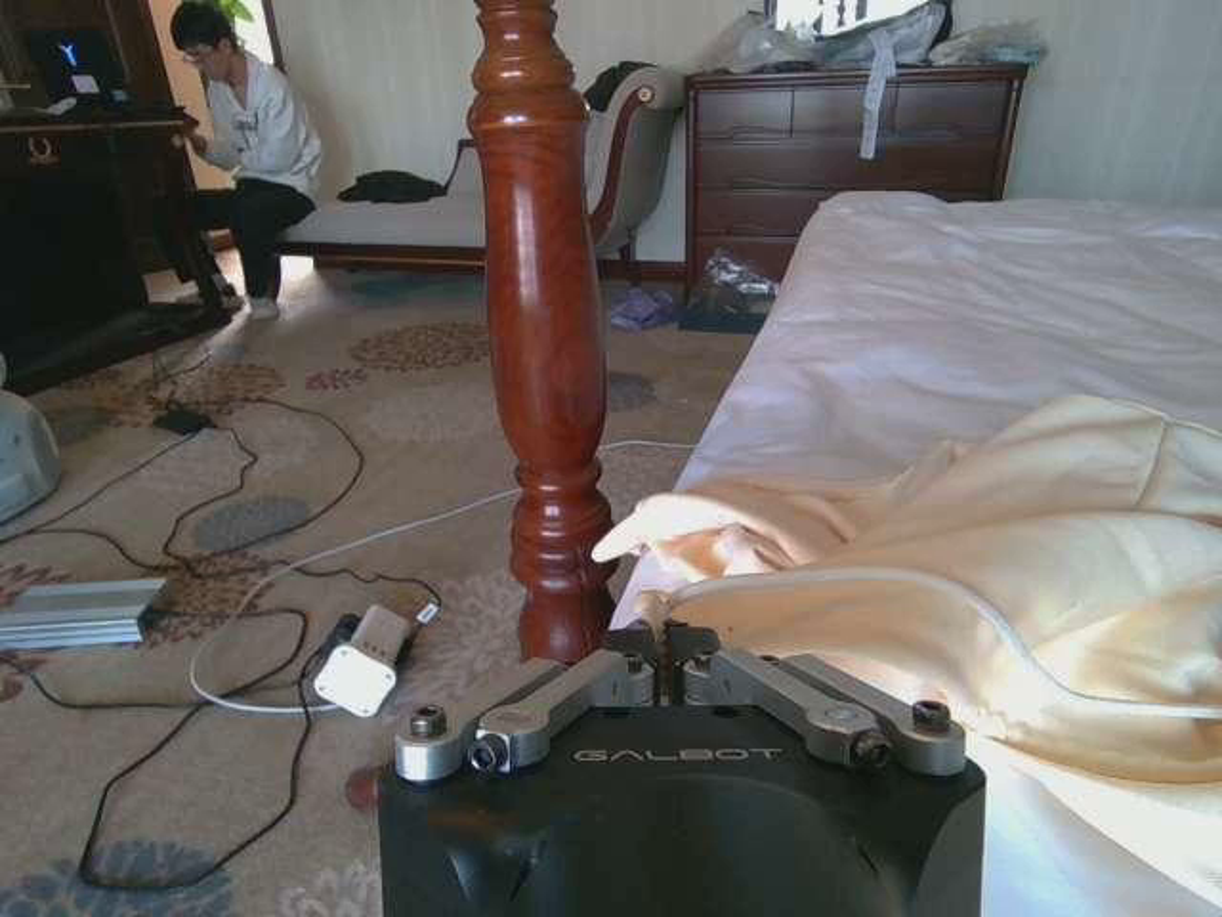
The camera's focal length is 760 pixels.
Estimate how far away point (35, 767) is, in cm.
106.8
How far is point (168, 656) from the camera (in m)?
1.270
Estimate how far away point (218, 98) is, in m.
3.147
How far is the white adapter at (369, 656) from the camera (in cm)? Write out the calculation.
Physical size ≈ 17.6 cm
Endpoints: (339, 706), (397, 613)
Size in pixels = √((397 - 339)² + (706 - 613)²) = 110 px
Depth = focal length × physical size / size in pixels = 760 × 17.6 / 110 = 121.6 cm
